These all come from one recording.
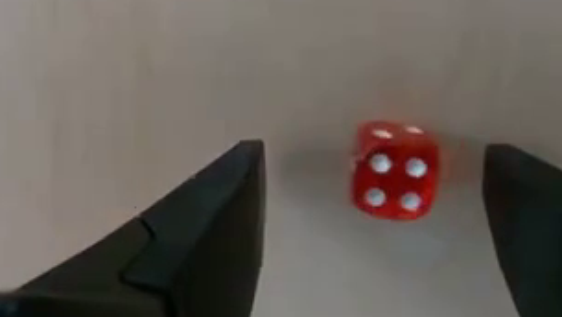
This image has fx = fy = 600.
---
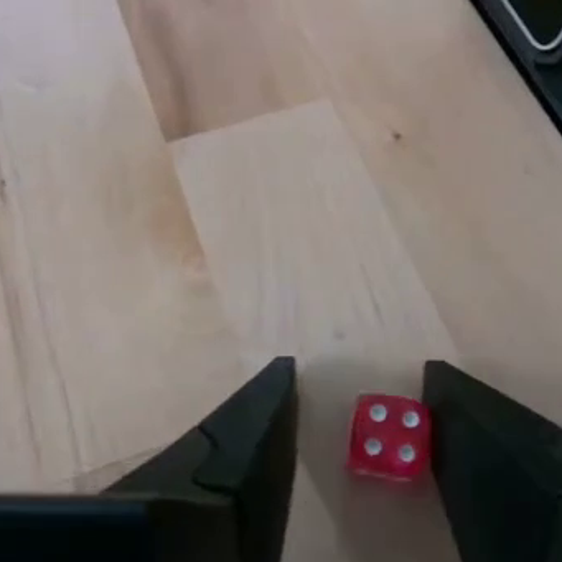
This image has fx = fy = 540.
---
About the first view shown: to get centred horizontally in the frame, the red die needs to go left.
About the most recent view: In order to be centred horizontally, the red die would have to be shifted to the left.
